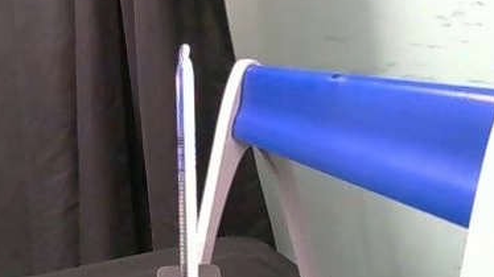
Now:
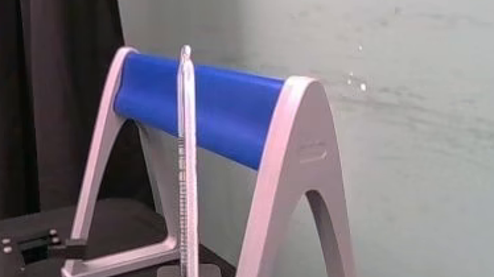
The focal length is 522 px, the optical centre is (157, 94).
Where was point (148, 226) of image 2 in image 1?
[276, 273]
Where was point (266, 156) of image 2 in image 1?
[481, 206]
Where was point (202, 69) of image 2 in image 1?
[357, 80]
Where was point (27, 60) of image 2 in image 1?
[130, 82]
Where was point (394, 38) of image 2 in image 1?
out of view
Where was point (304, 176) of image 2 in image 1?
out of view
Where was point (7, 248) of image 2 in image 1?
out of view
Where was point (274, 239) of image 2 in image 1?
out of view
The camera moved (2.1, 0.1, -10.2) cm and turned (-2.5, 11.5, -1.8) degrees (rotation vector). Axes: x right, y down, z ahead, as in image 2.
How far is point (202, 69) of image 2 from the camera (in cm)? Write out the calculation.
In image 1: (357, 80)
Lens distortion: small
Corrected for the turn = (357, 80) rotated by (2.5, -11.5, 1.8) degrees = (245, 63)
Shift in x = 245 - 202 = 43 px
Pixels from centre = 245 - 157 = 88 px
Depth = (focal length * move right - pixels from centre * move ahead) / shift = (522 * 2.1 - 88 * (-10.2)) / 43 = (1096.2 - (-897.6)) / 43 = 1993.8 / 43 = 46.4 cm
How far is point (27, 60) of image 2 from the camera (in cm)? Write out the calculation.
In image 1: (130, 82)
Lens distortion: small
Corrected for the turn = (130, 82) rotated by (2.5, -11.5, 1.8) degrees = (23, 56)
Shift in x = 23 - 27 = -4 px, too small to triangulate
Depth by eye ~ 105.1 cm
